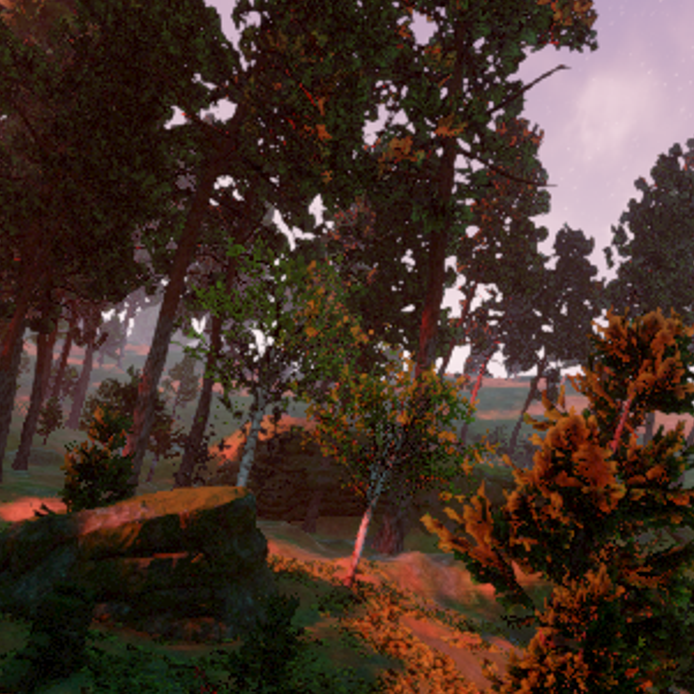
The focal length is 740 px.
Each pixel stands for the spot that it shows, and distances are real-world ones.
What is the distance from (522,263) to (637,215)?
12209mm

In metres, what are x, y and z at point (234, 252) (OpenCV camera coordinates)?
(-5.75, -4.54, 40.08)

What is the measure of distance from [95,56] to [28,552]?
27.9 metres

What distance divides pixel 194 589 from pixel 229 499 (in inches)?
127

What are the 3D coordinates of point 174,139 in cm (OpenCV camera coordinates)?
(-894, -1044, 4169)

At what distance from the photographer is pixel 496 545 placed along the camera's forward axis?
19.4 m

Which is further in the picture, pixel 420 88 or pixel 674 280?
pixel 674 280

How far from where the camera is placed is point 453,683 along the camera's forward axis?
24767mm

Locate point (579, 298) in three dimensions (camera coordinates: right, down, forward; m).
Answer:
(21.93, -4.05, 69.50)

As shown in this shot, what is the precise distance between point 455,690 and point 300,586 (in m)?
7.60

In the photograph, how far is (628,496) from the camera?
60.5ft

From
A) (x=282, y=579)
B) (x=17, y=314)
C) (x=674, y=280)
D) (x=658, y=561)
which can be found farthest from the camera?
(x=674, y=280)

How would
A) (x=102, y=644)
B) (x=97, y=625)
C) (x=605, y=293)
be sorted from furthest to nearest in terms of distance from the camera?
1. (x=605, y=293)
2. (x=97, y=625)
3. (x=102, y=644)

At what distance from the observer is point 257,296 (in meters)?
43.8

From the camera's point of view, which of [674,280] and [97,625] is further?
[674,280]

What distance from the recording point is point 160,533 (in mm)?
23533

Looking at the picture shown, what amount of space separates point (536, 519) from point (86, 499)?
1483cm

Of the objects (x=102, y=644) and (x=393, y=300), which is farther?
(x=393, y=300)

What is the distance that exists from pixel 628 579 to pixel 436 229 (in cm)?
2778

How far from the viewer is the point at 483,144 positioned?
5578 cm

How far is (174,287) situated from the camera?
40.8 meters

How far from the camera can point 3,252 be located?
47.4m

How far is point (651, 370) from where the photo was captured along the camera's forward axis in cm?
1972
